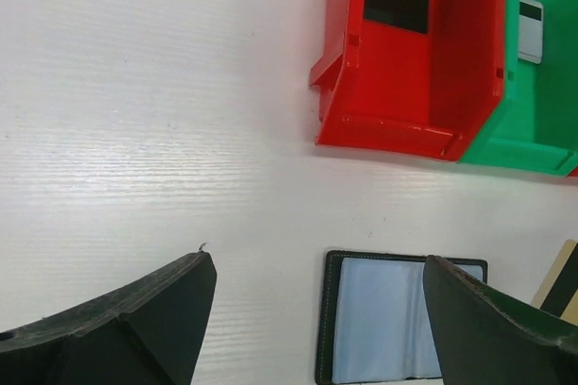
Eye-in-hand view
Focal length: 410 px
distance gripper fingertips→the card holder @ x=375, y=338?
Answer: approx. 204 mm
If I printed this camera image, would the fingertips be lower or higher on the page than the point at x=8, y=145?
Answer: lower
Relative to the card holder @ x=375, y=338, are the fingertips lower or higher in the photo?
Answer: higher
